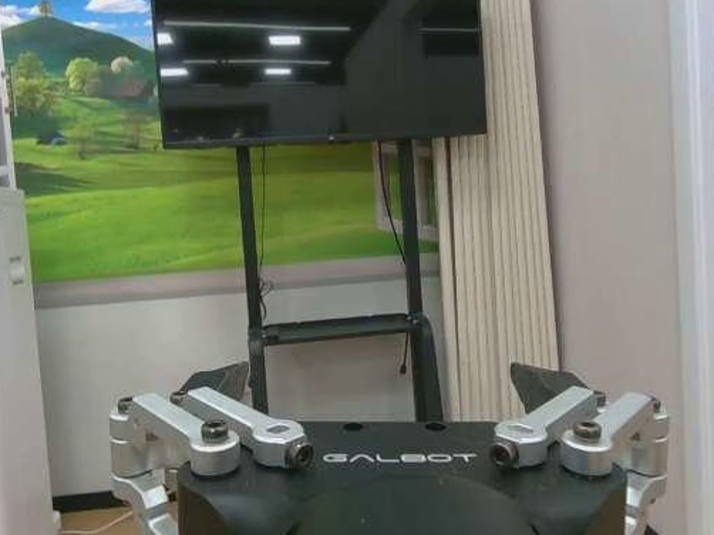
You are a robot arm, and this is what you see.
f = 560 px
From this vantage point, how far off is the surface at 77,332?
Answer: 1.84 m
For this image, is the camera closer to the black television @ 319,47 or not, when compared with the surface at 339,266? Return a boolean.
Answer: True
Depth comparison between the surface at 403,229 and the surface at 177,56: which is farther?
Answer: The surface at 403,229
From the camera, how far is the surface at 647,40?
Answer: 1.34 m
